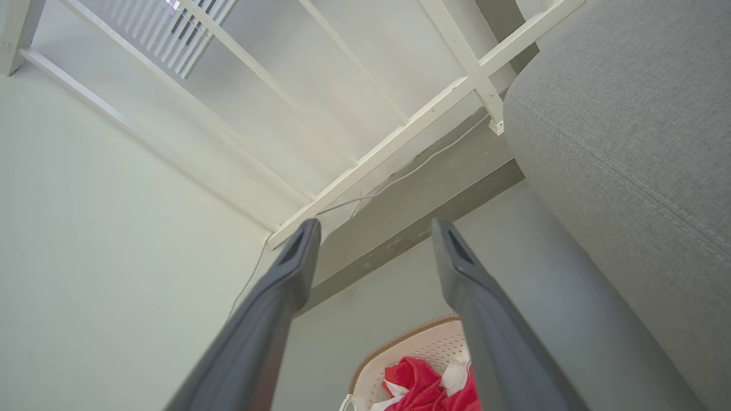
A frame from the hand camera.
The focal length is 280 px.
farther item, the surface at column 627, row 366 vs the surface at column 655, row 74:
The surface at column 627, row 366
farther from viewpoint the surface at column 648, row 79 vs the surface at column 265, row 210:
The surface at column 265, row 210
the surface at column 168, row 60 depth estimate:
783 millimeters
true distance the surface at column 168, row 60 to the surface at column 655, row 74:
1025 millimeters
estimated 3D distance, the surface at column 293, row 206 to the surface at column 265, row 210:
104 millimeters
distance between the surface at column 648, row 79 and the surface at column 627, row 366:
365 millimeters
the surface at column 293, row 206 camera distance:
1044 millimeters
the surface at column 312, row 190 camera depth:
1091 millimeters
